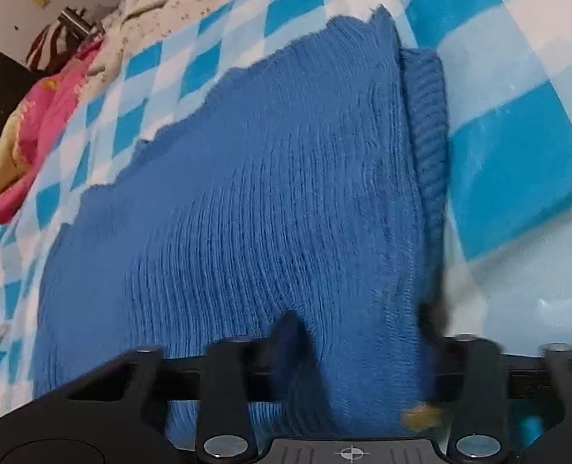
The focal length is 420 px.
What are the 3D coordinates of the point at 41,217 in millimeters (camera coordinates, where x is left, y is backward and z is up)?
(357, -554, 18)

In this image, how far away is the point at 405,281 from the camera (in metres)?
0.126

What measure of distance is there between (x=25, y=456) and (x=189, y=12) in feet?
1.790

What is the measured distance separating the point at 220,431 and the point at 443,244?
0.105 m

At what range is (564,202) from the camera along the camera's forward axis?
0.115m

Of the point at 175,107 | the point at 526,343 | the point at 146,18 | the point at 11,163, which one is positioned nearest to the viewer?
the point at 526,343

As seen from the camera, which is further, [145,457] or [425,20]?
[425,20]

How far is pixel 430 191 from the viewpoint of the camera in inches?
5.73

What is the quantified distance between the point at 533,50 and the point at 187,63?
0.352 meters

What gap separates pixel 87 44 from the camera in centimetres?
113.3

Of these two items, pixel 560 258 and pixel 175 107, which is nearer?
pixel 560 258

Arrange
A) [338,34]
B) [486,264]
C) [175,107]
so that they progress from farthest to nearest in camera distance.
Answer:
[175,107] > [338,34] > [486,264]

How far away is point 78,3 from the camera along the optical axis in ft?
6.001

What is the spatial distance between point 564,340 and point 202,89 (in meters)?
0.332

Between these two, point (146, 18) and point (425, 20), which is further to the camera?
point (146, 18)

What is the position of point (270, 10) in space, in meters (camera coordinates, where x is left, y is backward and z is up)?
(0.019, -0.338, 0.190)

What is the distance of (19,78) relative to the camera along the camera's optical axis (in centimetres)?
129.7

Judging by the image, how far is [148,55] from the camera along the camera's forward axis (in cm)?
48.2

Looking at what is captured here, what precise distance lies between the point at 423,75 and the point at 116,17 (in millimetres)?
1232

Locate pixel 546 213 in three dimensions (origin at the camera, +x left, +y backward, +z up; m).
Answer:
(-0.082, -0.119, 0.005)

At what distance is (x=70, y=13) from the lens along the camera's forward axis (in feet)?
4.448

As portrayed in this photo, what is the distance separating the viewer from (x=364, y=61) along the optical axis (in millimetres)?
178

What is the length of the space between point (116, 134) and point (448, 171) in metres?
0.398
